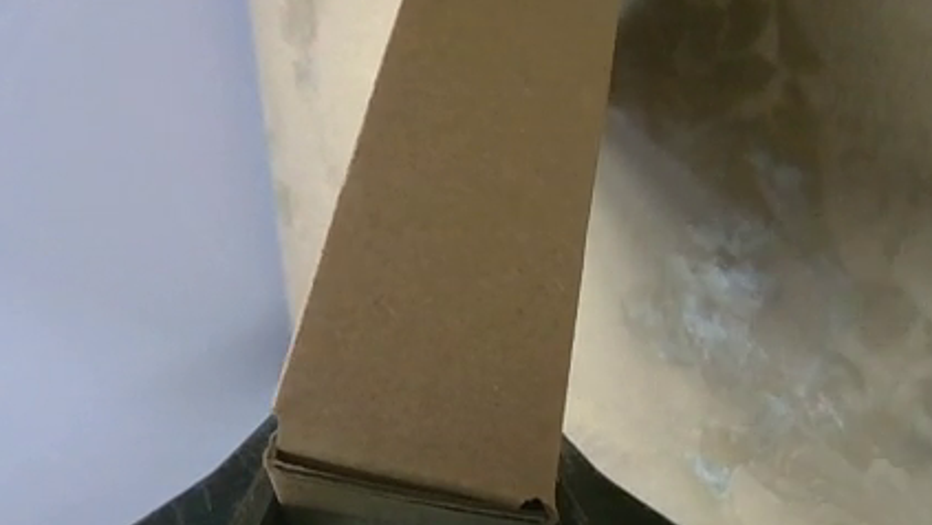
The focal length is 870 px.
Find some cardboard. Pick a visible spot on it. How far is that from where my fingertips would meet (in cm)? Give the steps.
Where the fingertips would meet: pixel (410, 409), depth ~ 14.9 cm
Cardboard: pixel (424, 389), depth ~ 10.3 cm
Ahead = object depth - fingertip depth = 10.3 - 14.9 = -4.6 cm
Right of the fingertips ~ 0.2 cm
Down from the fingertips ~ -0.8 cm
Total distance = sqrt(ahead**2 + right**2 + down**2) = sqrt((-4.6)**2 + 0.2**2 + (-0.8)**2) = 4.7 cm
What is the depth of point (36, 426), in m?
0.766
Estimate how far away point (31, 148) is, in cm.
70.6
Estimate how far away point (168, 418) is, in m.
0.811
